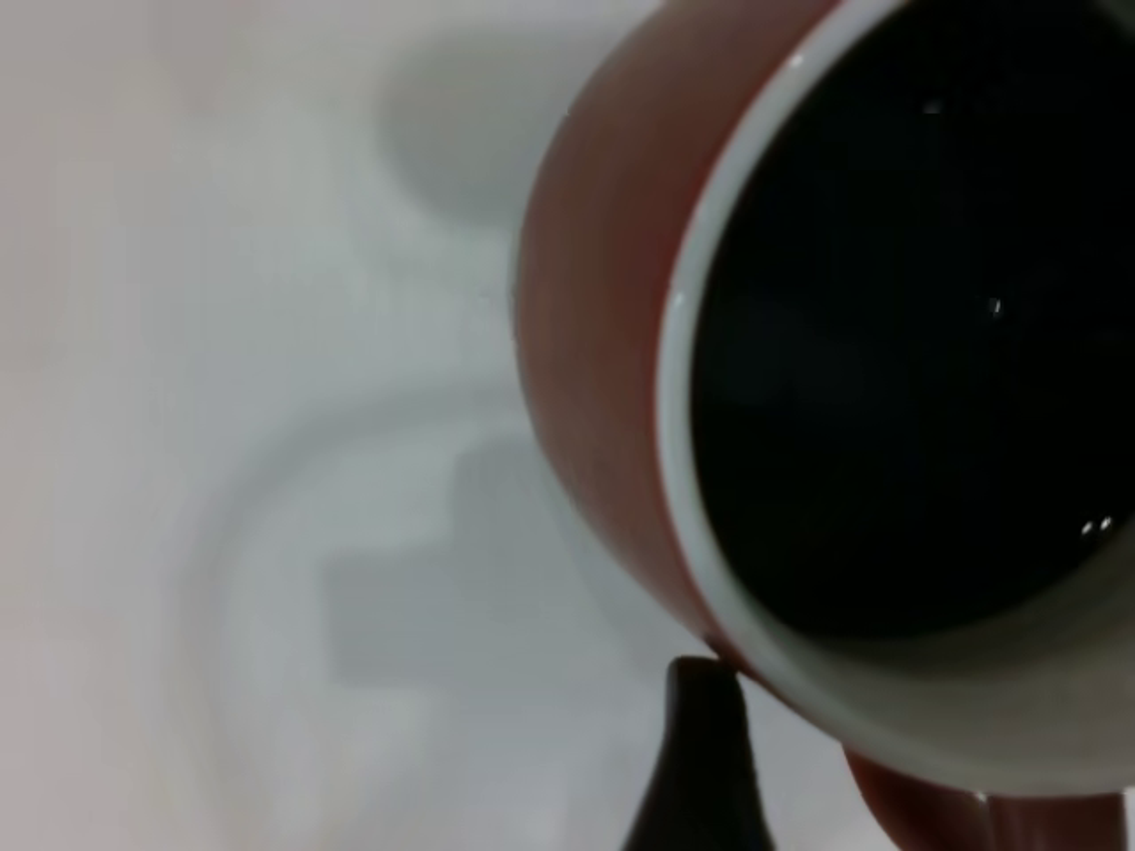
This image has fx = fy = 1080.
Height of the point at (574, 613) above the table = 0.0 in
